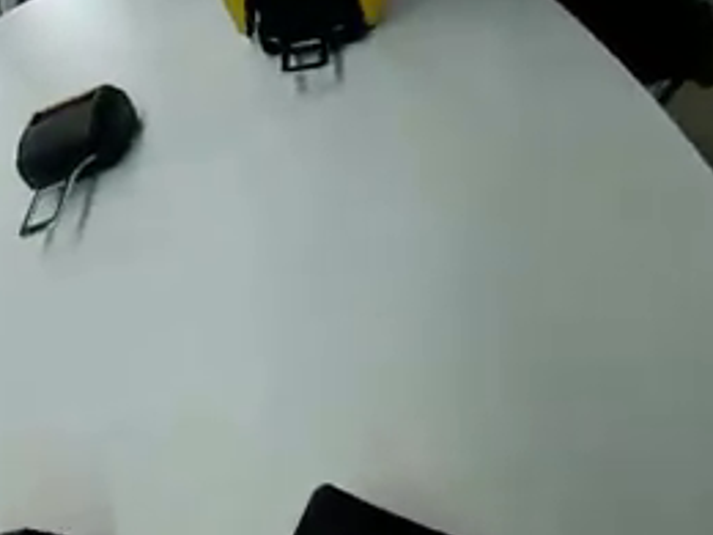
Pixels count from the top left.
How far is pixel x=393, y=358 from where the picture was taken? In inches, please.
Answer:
about 6.4in
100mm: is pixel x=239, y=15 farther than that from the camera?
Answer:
yep
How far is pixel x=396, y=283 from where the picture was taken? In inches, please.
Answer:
about 7.0in
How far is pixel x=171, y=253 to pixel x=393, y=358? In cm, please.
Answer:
about 9.3cm
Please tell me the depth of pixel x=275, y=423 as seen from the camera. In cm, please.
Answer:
about 15.5cm
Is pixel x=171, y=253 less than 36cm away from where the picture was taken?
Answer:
yep
